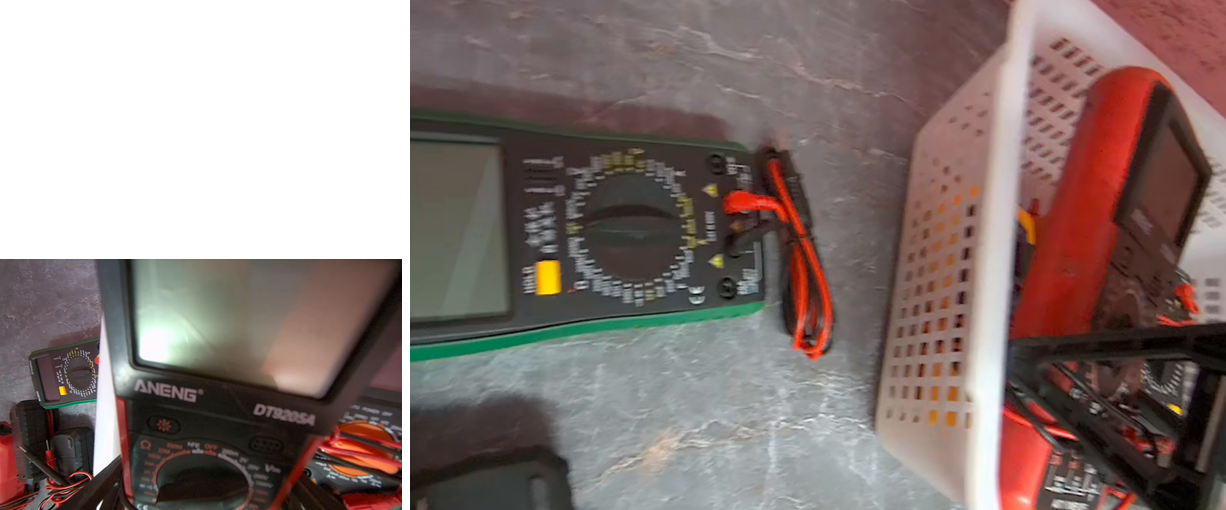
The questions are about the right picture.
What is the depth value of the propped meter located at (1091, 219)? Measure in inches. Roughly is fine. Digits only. 9
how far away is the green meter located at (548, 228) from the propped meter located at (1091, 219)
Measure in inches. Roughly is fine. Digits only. 9
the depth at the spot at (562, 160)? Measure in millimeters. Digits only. 206
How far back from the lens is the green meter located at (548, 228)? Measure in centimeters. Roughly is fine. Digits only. 20
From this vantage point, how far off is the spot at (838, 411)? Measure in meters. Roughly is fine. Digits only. 0.30
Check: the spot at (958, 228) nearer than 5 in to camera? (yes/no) no
